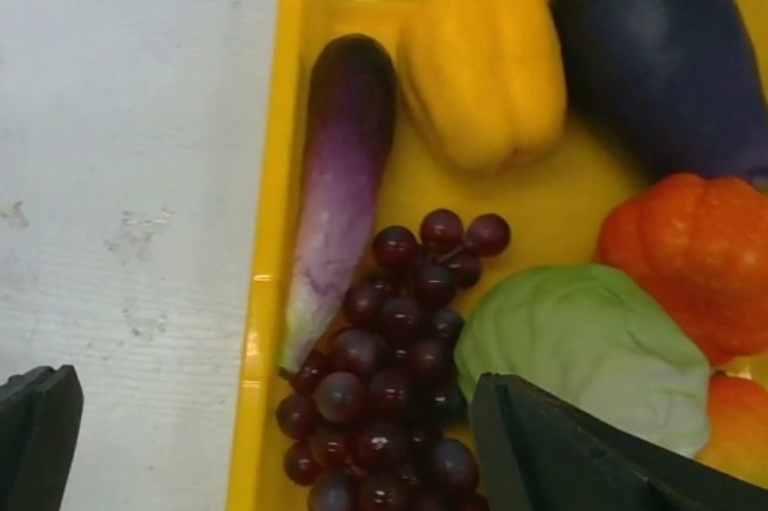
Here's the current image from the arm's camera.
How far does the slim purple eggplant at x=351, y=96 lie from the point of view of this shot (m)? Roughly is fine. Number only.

0.32

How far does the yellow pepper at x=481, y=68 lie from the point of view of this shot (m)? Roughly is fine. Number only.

0.30

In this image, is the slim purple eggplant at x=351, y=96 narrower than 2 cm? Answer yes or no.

no

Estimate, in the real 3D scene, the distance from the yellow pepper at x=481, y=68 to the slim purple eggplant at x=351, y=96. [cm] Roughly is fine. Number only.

6

